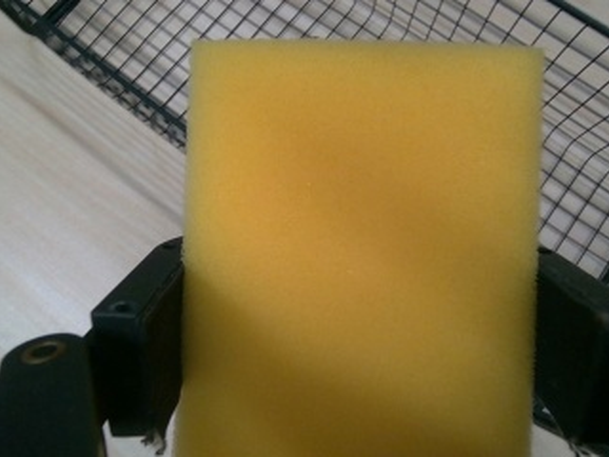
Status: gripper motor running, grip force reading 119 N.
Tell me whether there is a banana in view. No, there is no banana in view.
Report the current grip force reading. 119 N
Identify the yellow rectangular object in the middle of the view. It is a yellow sponge.
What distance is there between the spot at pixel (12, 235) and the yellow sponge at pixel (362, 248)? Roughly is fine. ~0.24 m
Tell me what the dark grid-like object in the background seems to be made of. Metal wire
